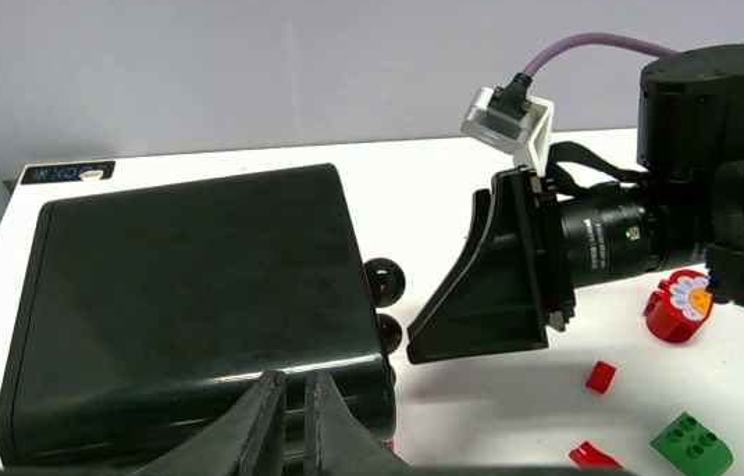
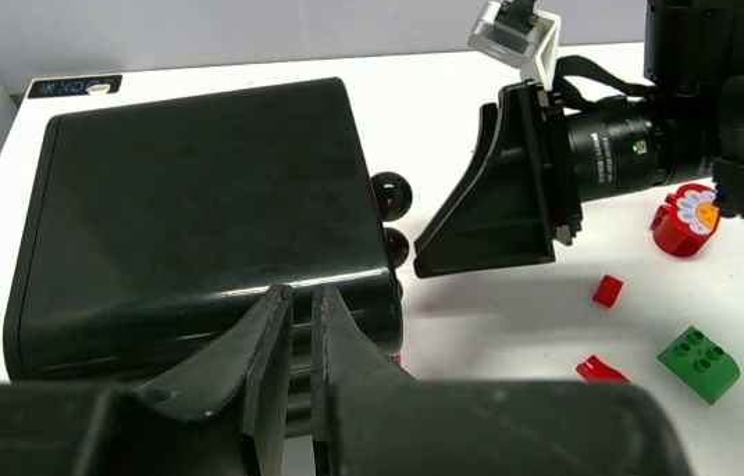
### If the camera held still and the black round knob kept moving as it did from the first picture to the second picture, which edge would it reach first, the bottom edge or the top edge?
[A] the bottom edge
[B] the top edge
B

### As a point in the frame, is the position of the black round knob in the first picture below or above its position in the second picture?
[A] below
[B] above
A

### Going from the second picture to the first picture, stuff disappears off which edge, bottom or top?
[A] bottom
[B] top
A

